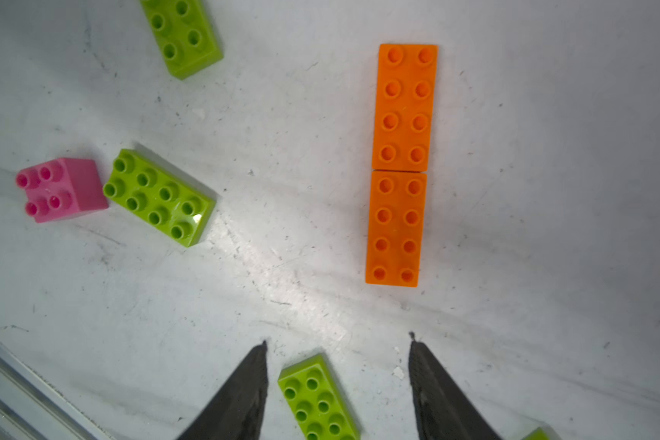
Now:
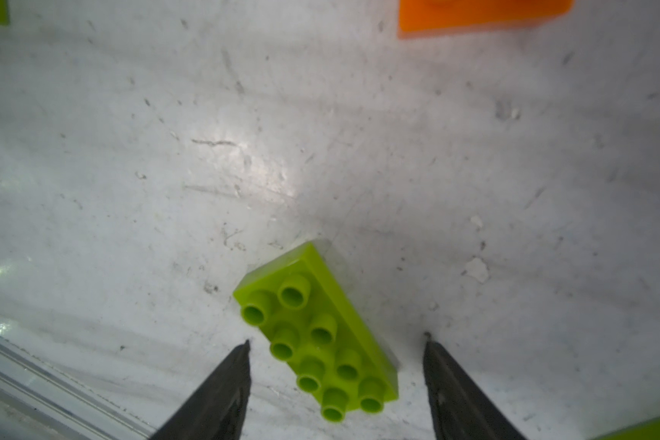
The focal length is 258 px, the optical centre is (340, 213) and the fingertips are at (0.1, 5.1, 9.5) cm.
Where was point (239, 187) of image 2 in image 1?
[289, 324]
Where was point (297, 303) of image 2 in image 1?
[313, 388]
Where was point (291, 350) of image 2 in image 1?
[306, 415]
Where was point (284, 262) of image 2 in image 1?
[307, 365]
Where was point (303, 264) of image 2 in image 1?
[317, 366]
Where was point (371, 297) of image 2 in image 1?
[348, 386]
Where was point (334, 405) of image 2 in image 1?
out of view
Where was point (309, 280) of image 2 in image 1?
[320, 375]
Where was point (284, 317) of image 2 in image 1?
[306, 396]
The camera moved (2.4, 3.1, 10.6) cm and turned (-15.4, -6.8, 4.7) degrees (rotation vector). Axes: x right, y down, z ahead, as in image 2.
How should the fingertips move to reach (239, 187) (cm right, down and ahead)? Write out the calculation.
In image 1: (289, 324)
Lens distortion: small
Corrected for the turn = (289, 324) rotated by (15.4, 6.8, -4.7) degrees = (329, 250)
Shift in x = 329 − 239 = 90 px
Pixels from centre = 329 − 340 = -11 px
Depth = (focal length × move right − pixels from centre × move ahead) / shift = (258 × 2.4 − (-11) × 10.6) / 90 = (619.2 − (-116.6)) / 90 = 735.8 / 90 = 8.2 cm
Right of the camera = (x − centre x) × depth / focal length = (239 − 340) × 8.2 / 258 = -3.2 cm
Down from the camera = (y − centre y) × depth / focal length = (187 − 213) × 8.2 / 258 = -0.8 cm
From the fingertips = (right, down, depth) − fingertips = (-3.2, -0.8, 8.2) − (0.1, 5.1, 9.5) = (-3.3, -5.9, -1.3) cm
Is that point where the fingertips would close? no
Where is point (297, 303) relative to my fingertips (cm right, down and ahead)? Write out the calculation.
In image 1: (313, 388)
Lens distortion: small
Corrected for the turn = (313, 388) rotated by (15.4, 6.8, -4.7) degrees = (355, 301)
Shift in x = 355 − 297 = 58 px
Pixels from centre = 355 − 340 = 15 px
Depth = (focal length × move right − pixels from centre × move ahead) / shift = (258 × 2.4 − 15 × 10.6) / 58 = (619.2 − 159) / 58 = 460.2 / 58 = 7.9 cm
Right of the camera ≈ -1.3 cm
Down from the camera ≈ 2.6 cm
From the fingertips = (right, down, depth) − fingertips = (-1.3, 2.6, 7.9) − (0.1, 5.1, 9.5) = (-1.4, -2.5, -1.6) cm
Is that point where the fingertips would close? no
